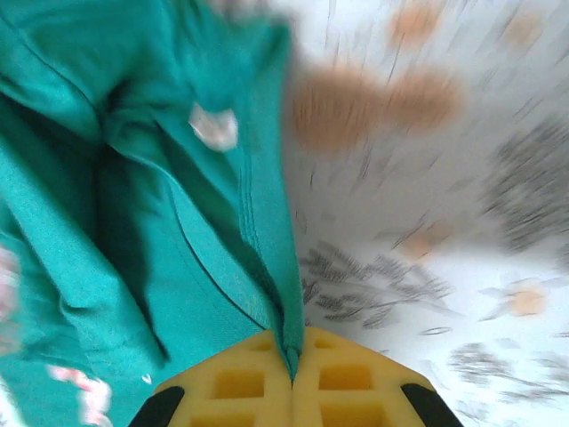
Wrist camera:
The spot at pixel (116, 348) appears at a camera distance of 172 millimeters.
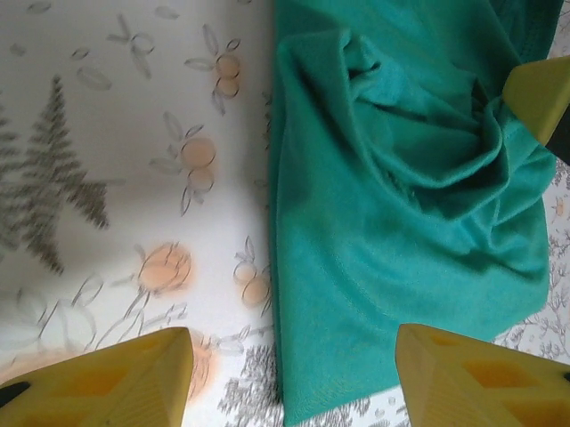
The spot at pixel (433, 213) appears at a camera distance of 147 millimeters.
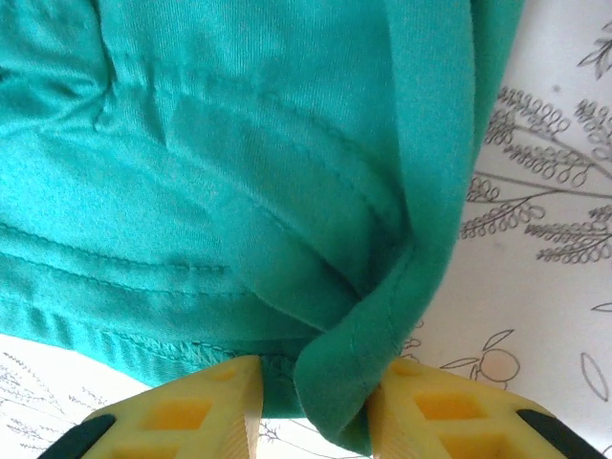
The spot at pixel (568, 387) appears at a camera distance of 90 millimeters.
